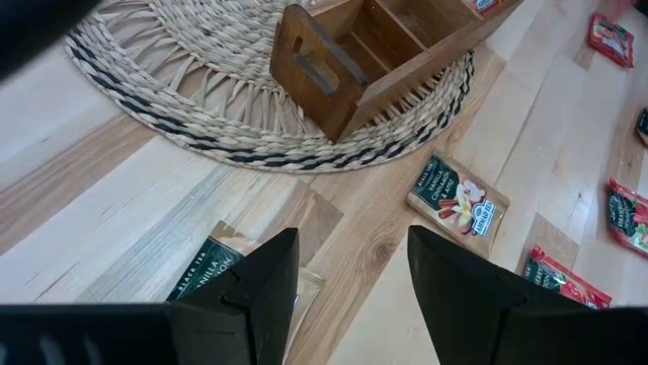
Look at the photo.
1. lateral delta fingertips to the red tea sachet at (x=626, y=203)
In centimeters, please. Digits only. Positive means right.
27.1
2. Given the gripper's current pointing direction, how far ahead of the fingertips is the red tea sachet at (x=626, y=203), in centimeters? Digits only.
18.6
